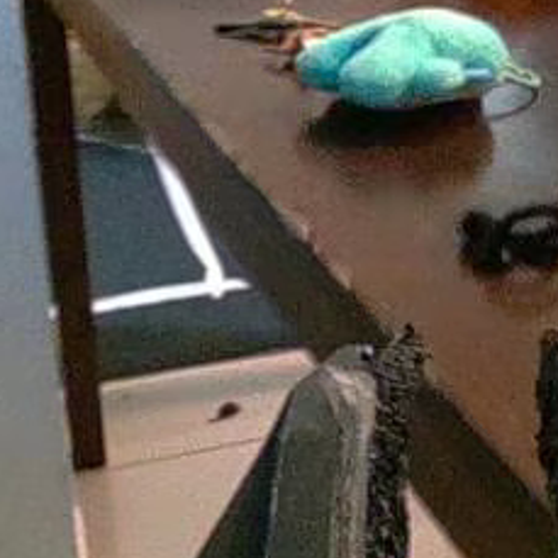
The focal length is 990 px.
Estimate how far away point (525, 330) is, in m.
0.31
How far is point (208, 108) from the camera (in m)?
0.47
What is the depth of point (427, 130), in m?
0.45
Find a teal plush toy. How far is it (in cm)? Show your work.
Pixel: (415, 57)
Edges: (300, 75), (504, 44)
Apparent size = √((504 - 300)² + (75 - 44)²) = 206 px
Actual size ≈ 10.0 cm
Distance from the camera = focal length × actual size / apparent size = 990 × 10.0 / 206 = 48.1 cm
